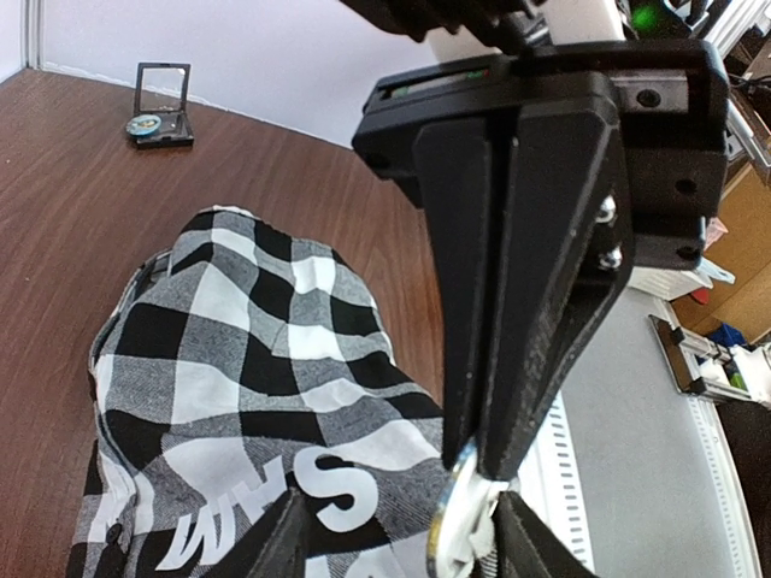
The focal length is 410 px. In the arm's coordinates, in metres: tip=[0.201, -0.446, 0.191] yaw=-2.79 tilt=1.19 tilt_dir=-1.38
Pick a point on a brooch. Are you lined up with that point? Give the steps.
Brooch: at (461, 524)
Going straight down, the gripper lands at: (400, 512)
Offset right in the image ≈ 0.006 m
Offset up in the image ≈ -0.007 m
Image right, in the arm's axes = (cos(yaw), sin(yaw)) = (cos(-2.79), sin(-2.79)) = (-0.939, -0.344)
Image up, in the arm's axes = (-sin(yaw), cos(yaw)) = (0.344, -0.939)
Move = offset right * image right + offset up * image up = 0.006 * (-0.939, -0.344) + (-0.007) * (0.344, -0.939) = (-0.008, 0.005) m
Target = tip + move = (0.201, -0.446) + (-0.008, 0.005) = (0.193, -0.441) m
Distance to move = sqrt((-0.008)^2 + 0.005^2) = 0.009 m
Lined up (within 0.02 m)? 0.009 < 0.02, so yes
